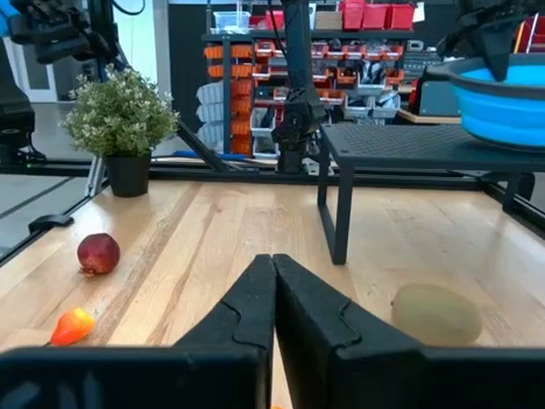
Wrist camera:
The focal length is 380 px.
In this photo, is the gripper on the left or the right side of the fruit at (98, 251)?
right
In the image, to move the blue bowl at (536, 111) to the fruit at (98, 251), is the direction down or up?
down
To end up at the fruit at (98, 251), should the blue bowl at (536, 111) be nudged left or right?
left
